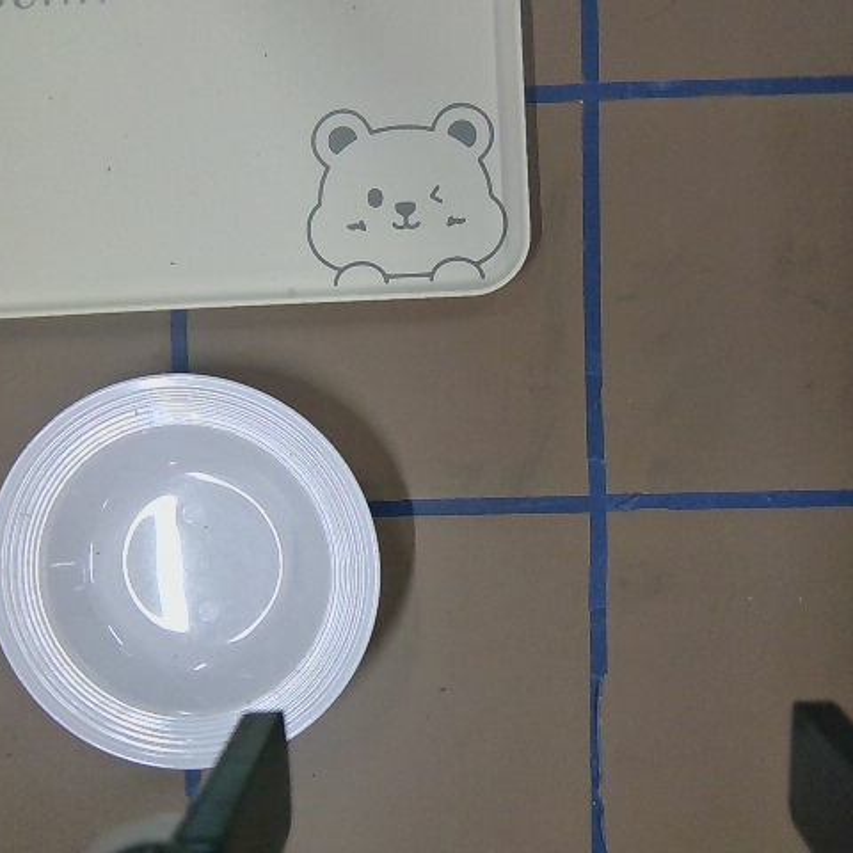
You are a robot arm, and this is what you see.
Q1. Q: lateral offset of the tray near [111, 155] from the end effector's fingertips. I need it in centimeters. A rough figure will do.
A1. Left by 22 cm

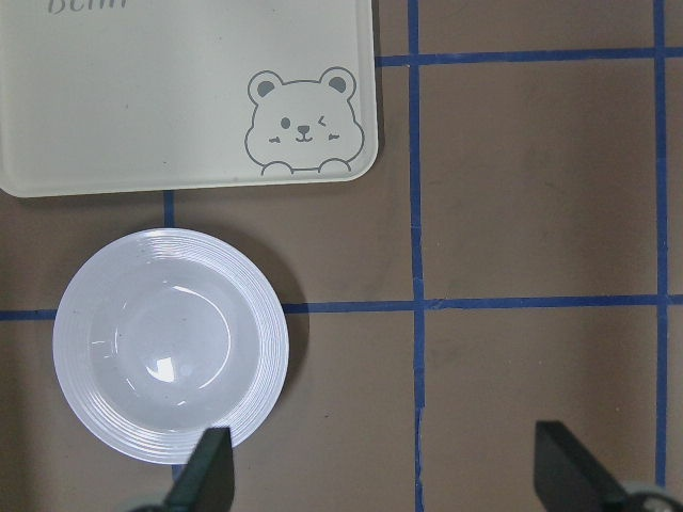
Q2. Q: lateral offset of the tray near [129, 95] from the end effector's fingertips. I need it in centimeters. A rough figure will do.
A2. Left by 22 cm

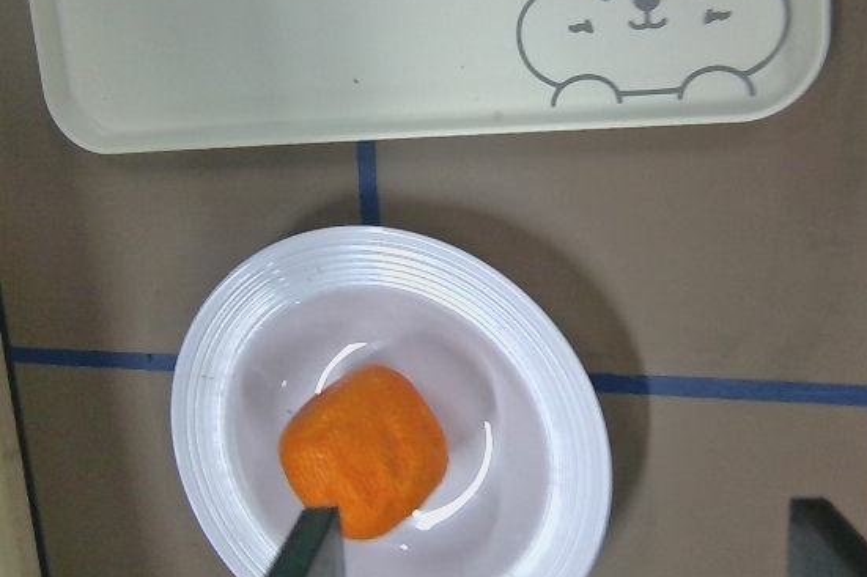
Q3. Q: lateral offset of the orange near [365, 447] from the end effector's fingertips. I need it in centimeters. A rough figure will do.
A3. Left by 7 cm

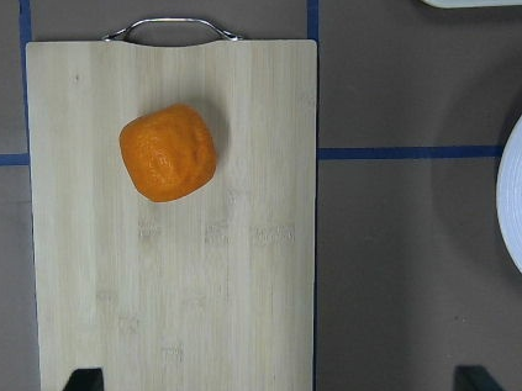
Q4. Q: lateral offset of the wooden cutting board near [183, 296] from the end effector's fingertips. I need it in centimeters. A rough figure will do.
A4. Left by 5 cm

